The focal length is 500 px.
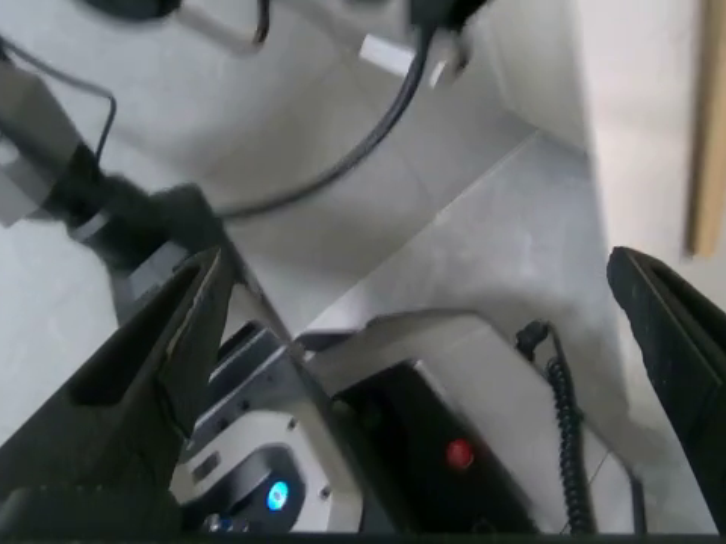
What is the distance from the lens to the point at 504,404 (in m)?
0.688

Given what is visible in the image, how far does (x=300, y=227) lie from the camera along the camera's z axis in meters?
0.892

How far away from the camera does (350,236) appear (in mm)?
951

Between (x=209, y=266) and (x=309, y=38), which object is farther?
(x=309, y=38)

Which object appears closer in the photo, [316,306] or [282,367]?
[282,367]

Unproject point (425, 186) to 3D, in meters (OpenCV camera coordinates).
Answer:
(0.120, -0.164, 0.945)

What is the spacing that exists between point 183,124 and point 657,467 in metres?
0.793

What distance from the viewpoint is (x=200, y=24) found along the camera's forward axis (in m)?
0.613

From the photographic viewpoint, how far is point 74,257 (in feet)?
2.569

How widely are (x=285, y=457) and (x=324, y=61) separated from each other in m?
0.532

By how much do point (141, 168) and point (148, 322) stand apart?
688 millimetres

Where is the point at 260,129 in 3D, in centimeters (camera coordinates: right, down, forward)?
(-15.1, -21.2, 73.7)

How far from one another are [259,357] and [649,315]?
1.607 feet

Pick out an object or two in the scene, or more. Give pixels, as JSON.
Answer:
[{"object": "handle", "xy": [716, 121]}]

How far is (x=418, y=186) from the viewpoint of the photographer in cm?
93.8

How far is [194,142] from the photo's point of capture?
0.713m

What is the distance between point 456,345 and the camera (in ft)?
2.502

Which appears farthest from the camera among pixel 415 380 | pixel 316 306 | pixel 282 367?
pixel 316 306
